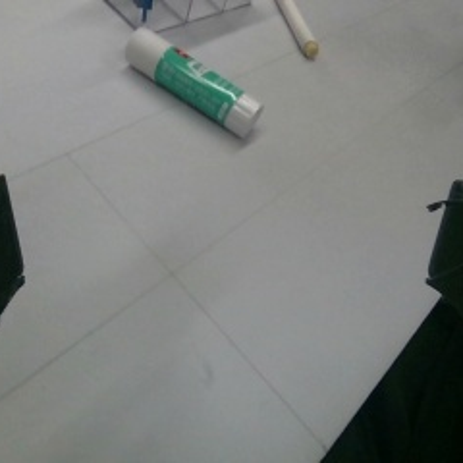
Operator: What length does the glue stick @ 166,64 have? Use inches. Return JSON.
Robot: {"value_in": 3.8}
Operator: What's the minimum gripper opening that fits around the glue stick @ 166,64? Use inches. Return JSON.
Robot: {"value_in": 0.9}
